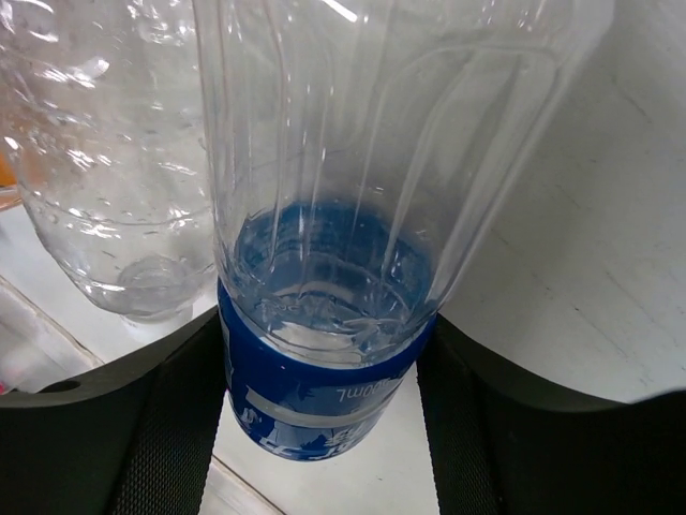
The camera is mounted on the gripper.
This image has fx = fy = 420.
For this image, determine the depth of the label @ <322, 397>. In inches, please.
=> Roughly 4.1 in
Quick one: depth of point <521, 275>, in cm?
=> Roughly 12.8 cm
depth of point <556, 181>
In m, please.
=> Roughly 0.106 m
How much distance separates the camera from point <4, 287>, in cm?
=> Roughly 38.1 cm
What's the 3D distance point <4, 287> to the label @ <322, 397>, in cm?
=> Roughly 41.4 cm
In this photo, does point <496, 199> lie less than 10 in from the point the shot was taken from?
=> Yes
